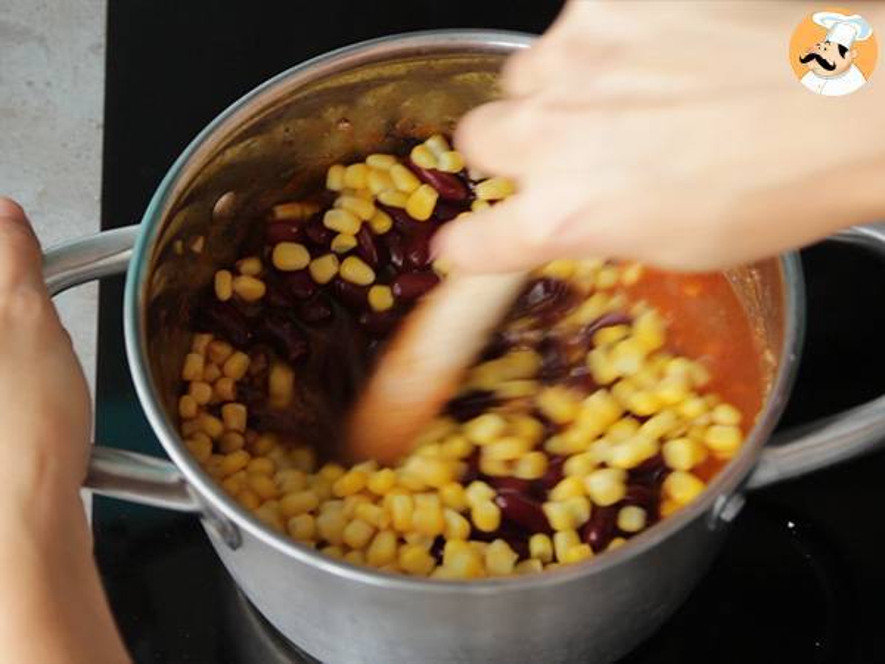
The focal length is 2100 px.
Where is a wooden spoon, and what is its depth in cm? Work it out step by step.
Location: (427, 363)
Edges: (354, 459), (494, 275)
Size in pixels = √((494 − 354)² + (459 − 275)²) = 231 px
Real size ≈ 7.4 cm
Depth = focal length × real size ÷ size in pixels = 2100 × 7.4 ÷ 231 = 67.3 cm
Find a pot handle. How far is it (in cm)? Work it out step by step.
Location: (105, 459)
Edges: (84, 238), (146, 503)
Size in pixels = √((146 − 84)² + (503 − 238)²) = 272 px
Real size ≈ 7.7 cm
Depth = focal length × real size ÷ size in pixels = 2100 × 7.7 ÷ 272 = 59.4 cm
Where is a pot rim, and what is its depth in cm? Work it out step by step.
Location: (366, 573)
Edges: (148, 213), (732, 490)
Size in pixels = √((732 − 148)² + (490 − 213)²) = 646 px
Real size ≈ 18.5 cm
Depth = focal length × real size ÷ size in pixels = 2100 × 18.5 ÷ 646 = 60.1 cm
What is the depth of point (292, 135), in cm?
70.8
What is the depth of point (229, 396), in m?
0.692
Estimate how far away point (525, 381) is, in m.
0.695
